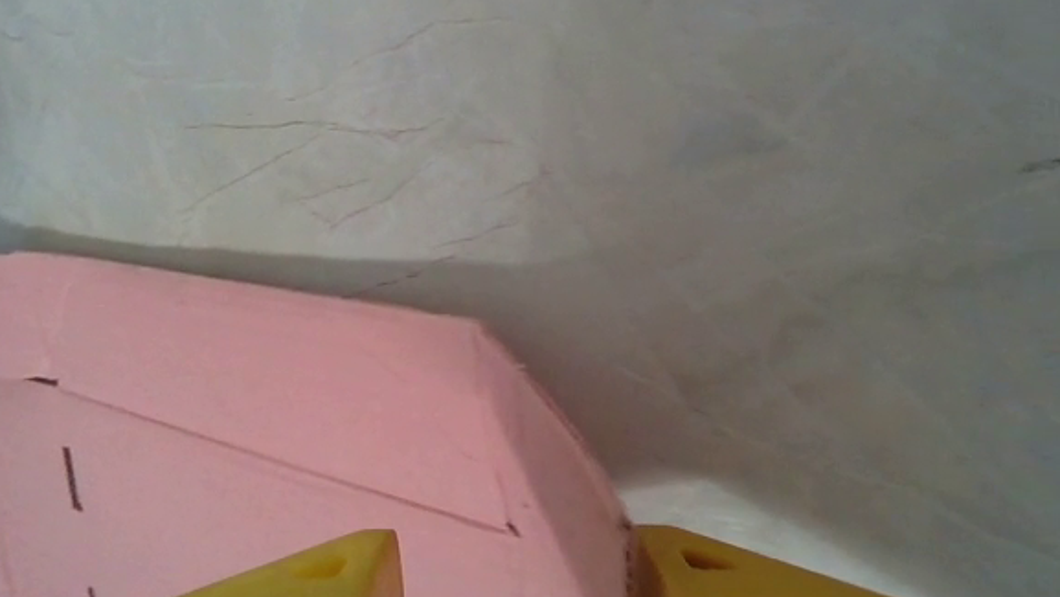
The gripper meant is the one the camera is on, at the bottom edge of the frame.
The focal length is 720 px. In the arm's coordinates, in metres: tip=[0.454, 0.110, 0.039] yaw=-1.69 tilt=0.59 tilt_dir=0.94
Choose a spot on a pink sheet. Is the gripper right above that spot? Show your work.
Pink sheet: pixel (225, 427)
Where the gripper would land: (586, 497)
Gap right in the picture ≈ -0.087 m
Gap up in the picture ≈ -0.004 m
Picture right, in the arm's axes = (cos(yaw), sin(yaw)) = (cos(-1.69), sin(-1.69)) = (-0.119, -0.993)
Picture up, in the arm's axes = (-sin(yaw), cos(yaw)) = (0.993, -0.119)
Move = gap right × picture right + gap up × picture up = -0.087 × (-0.119, -0.993) + (-0.004) × (0.993, -0.119) = (0.006, 0.087) m
New position = tip + move = (0.454, 0.110) + (0.006, 0.087) = (0.460, 0.197) m
Distance to move = √(0.006² + 0.087²) = 0.087 m
Lined up (within 0.02 m)? 0.087 ≥ 0.02, so no
